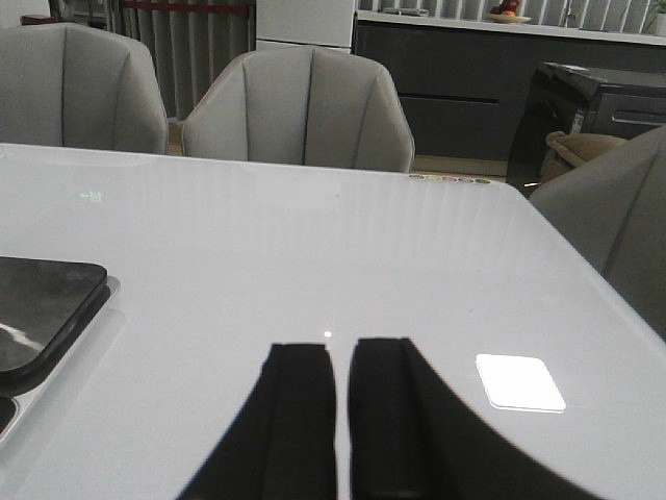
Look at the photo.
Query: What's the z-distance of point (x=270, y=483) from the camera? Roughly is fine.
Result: about 8 centimeters
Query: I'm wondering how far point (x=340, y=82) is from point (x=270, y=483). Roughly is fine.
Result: about 109 centimeters
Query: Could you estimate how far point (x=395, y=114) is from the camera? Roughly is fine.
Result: about 103 centimeters
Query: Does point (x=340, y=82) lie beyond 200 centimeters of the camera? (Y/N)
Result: N
